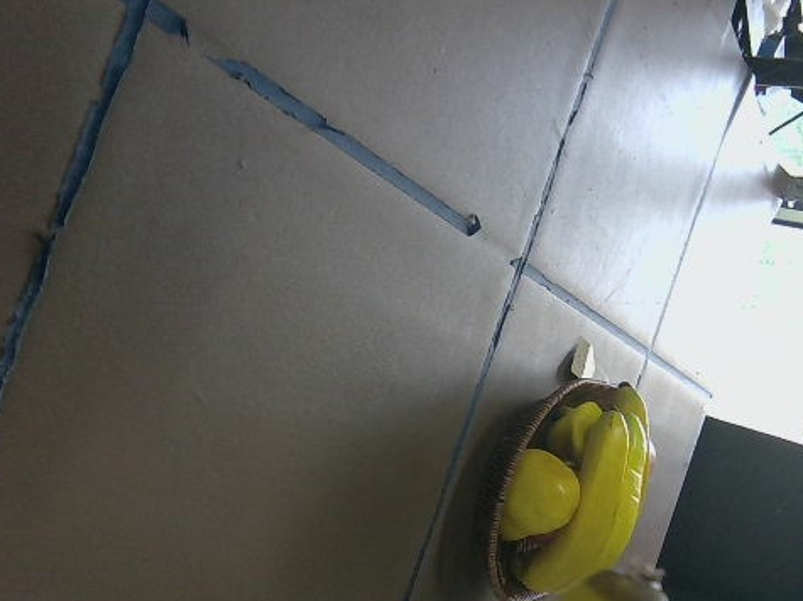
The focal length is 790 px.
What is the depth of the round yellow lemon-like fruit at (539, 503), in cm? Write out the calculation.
Actual size ≈ 6.8 cm
Edges: (530, 533), (555, 458)
Size in the image = √((555 - 530)² + (533 - 458)²) = 79 px
Distance from the camera = focal length · actual size / size in the image = 790 · 6.8 / 79 = 68.0 cm
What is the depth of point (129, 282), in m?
0.364
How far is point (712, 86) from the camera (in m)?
0.945
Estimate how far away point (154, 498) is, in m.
0.409
